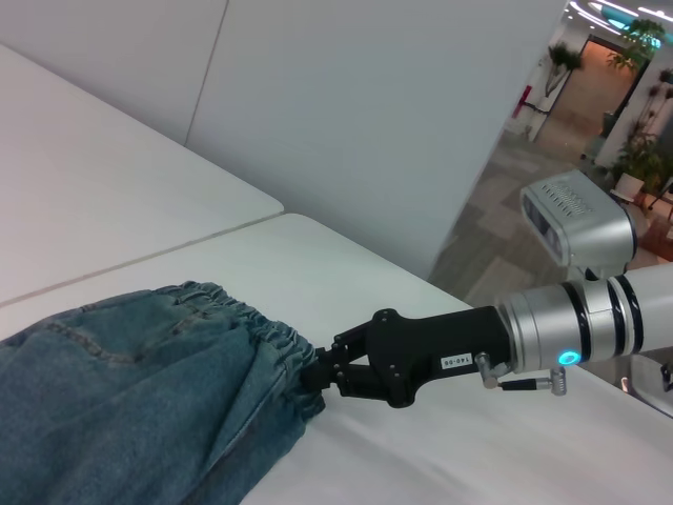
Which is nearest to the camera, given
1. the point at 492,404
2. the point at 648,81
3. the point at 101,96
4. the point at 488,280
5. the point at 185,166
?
the point at 492,404

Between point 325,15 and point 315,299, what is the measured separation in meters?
0.365

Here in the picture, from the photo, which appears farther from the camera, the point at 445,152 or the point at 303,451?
the point at 445,152

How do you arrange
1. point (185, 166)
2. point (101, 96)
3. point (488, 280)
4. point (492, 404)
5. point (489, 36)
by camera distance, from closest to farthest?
point (492, 404), point (489, 36), point (185, 166), point (101, 96), point (488, 280)

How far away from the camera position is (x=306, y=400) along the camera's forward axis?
0.444m

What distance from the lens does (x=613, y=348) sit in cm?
38.9

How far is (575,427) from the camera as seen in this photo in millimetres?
586

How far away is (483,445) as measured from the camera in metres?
0.505

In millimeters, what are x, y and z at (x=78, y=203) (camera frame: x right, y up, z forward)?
(-237, 48, 610)

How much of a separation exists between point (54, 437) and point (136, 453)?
0.043 metres

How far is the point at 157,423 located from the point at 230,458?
0.047m

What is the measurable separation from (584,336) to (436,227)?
1.349 ft

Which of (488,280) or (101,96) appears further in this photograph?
(488,280)

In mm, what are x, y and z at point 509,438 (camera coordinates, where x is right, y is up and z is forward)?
(147, -150, 528)

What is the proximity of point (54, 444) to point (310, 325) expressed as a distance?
0.268 metres

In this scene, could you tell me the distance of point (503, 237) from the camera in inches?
127.39

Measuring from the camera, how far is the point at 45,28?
927 millimetres

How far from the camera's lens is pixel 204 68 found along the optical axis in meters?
0.852

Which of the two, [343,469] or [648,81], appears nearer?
[343,469]

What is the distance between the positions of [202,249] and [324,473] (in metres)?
0.284

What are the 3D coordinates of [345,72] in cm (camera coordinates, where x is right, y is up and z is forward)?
(1.9, 22.2, 78.1)

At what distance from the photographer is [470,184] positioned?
2.499 ft

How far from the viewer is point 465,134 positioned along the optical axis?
748mm
